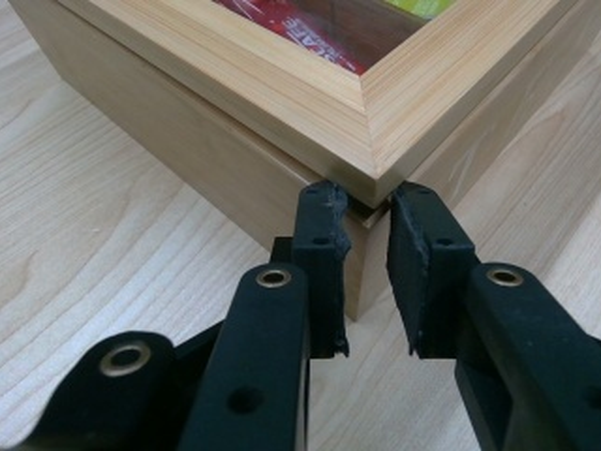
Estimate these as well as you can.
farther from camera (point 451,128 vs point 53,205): point 53,205
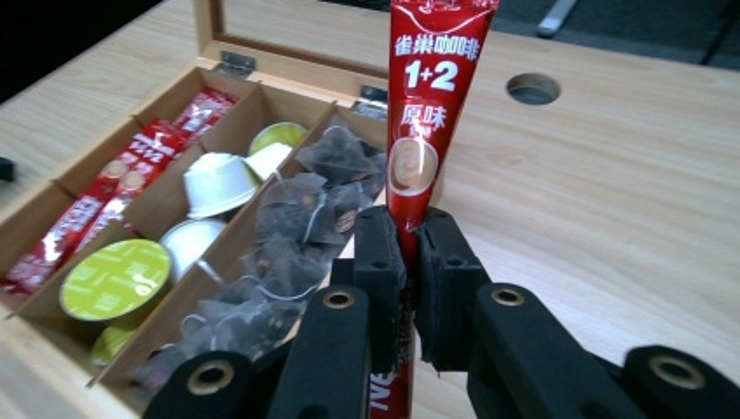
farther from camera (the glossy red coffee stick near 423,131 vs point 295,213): point 295,213
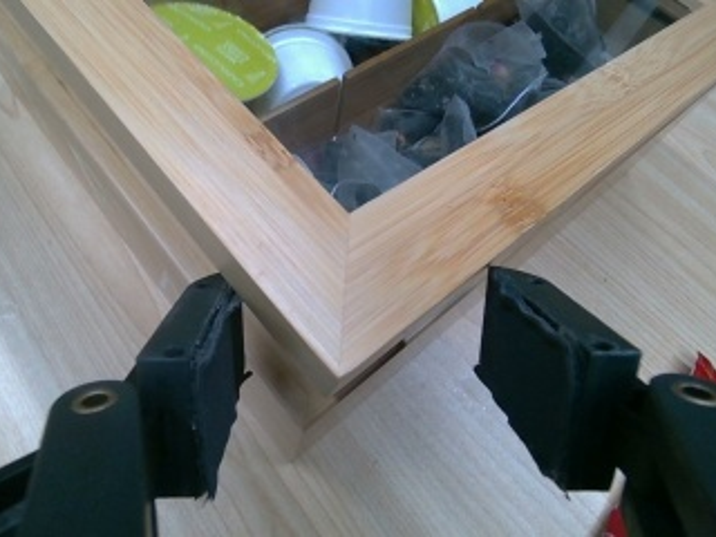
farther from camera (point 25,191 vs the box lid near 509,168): point 25,191
